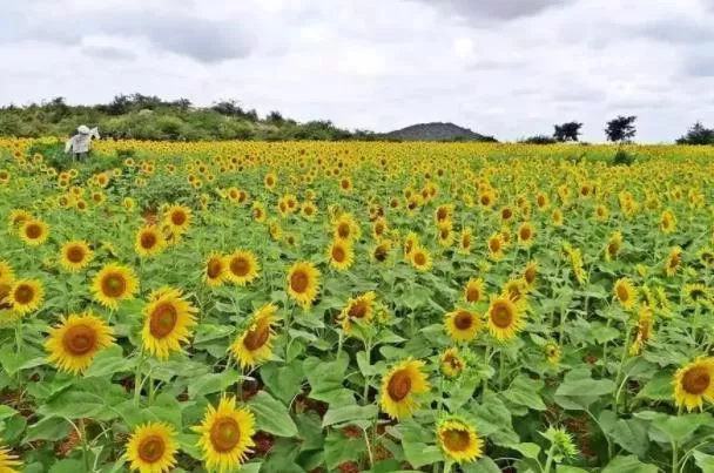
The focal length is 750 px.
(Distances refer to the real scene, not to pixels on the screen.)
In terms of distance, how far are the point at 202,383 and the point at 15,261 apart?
2908 mm

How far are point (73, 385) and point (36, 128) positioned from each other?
3311 cm

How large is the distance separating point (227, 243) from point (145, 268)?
879mm

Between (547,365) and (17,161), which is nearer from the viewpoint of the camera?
(547,365)

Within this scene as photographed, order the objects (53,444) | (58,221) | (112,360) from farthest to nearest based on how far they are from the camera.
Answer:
1. (58,221)
2. (53,444)
3. (112,360)

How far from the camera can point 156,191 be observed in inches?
415

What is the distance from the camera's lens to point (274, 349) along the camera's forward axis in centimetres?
326

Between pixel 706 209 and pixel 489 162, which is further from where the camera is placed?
pixel 489 162

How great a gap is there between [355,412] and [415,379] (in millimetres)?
318

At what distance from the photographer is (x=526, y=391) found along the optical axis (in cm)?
296

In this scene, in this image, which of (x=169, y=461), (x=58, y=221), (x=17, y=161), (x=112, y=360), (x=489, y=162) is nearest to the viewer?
(x=169, y=461)

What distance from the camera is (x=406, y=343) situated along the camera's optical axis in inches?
146

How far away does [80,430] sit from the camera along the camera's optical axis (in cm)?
255

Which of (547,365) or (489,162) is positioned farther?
(489,162)

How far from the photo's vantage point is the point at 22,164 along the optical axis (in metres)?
11.1

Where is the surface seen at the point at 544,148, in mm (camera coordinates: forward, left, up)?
(23188, -5796, 2725)

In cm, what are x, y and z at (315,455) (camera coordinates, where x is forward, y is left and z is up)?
(286, 16, -84)

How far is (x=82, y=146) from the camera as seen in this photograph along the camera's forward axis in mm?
14875

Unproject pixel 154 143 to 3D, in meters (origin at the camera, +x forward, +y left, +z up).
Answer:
(22.50, 6.08, 2.79)

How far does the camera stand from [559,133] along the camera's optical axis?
134 ft

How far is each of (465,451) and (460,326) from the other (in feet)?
3.06

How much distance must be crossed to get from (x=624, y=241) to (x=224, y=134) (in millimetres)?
28023

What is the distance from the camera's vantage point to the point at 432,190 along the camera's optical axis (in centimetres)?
687
